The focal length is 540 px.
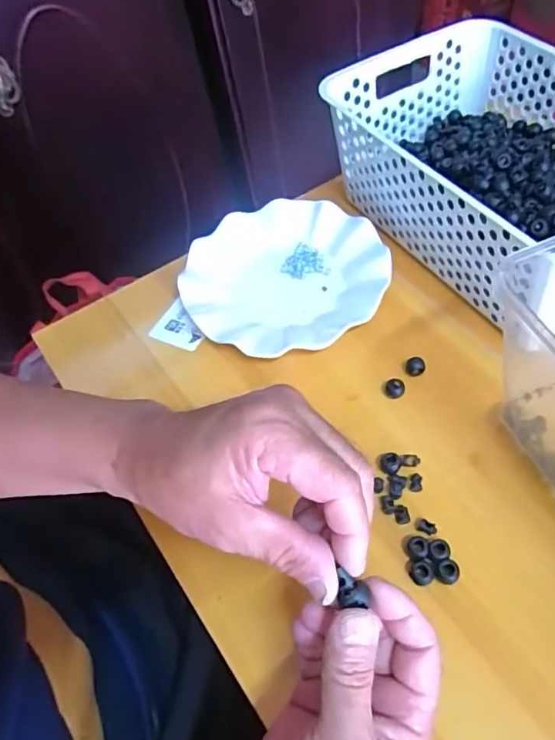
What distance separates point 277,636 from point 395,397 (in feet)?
0.63

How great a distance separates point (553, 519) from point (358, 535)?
0.631ft

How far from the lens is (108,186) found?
972 mm

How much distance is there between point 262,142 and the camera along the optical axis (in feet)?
3.10

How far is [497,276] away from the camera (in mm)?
404

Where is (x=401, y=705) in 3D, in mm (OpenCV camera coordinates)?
(60, 160, 245)

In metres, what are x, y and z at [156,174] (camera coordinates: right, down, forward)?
(-0.191, -0.318, 0.954)

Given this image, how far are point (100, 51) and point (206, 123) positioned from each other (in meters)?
0.16

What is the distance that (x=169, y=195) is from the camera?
0.99m

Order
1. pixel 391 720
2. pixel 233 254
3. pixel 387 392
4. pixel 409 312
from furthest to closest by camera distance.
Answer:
pixel 233 254 > pixel 409 312 > pixel 387 392 > pixel 391 720

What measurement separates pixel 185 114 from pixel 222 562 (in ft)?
2.40

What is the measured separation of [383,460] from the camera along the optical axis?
0.39 meters

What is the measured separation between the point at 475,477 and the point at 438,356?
111 millimetres

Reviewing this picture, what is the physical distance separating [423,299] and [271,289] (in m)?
0.14

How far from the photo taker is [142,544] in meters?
0.46

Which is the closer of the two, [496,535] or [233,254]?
[496,535]

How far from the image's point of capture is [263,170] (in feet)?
3.17

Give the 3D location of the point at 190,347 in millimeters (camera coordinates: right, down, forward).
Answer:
(-73, -18, 497)

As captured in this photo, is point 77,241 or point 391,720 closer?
point 391,720

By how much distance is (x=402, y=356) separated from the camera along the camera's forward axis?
1.469ft

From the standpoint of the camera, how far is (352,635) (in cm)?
23.6

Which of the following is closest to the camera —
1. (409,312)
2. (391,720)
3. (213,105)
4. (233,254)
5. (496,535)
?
(391,720)
